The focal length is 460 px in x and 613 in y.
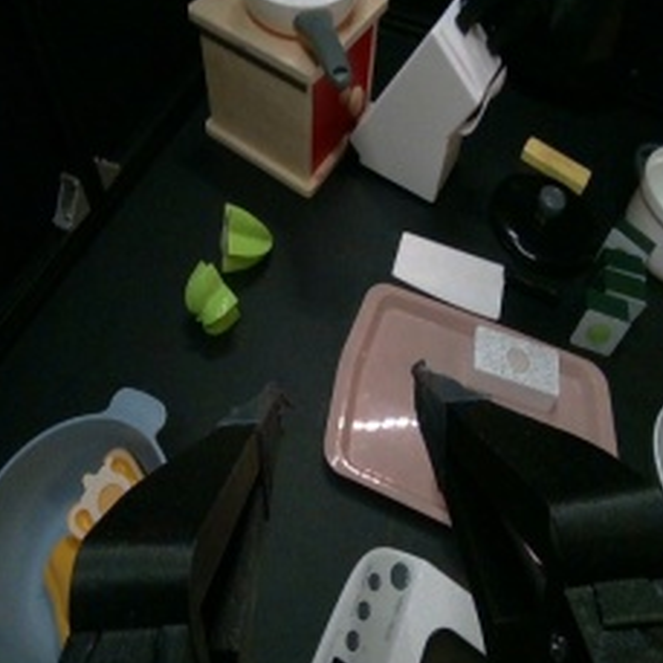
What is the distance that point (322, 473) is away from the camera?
339 millimetres

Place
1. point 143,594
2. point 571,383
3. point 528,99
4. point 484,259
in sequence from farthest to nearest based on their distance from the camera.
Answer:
point 528,99 → point 484,259 → point 571,383 → point 143,594

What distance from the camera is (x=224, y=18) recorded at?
416 mm

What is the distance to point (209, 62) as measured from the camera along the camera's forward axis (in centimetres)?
45.4

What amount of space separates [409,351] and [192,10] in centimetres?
31.1

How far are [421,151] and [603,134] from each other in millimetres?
269

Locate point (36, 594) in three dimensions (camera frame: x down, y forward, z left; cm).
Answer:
(12.2, 28.2, 18.2)

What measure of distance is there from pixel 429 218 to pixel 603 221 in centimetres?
19.0

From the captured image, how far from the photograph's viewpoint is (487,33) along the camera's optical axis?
408mm

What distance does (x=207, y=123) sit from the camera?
19.84 inches

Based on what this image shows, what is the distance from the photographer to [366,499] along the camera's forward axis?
0.331 metres

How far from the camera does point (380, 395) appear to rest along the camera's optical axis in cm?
36.8

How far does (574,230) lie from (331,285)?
247mm

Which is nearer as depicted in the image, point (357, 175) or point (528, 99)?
point (357, 175)

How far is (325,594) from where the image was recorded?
30.0 cm

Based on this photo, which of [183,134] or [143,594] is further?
[183,134]

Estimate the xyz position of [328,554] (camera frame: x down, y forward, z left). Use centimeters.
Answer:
(11.5, 31.2, 0.2)

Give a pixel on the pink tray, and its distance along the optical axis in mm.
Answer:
(455, 354), 389 mm
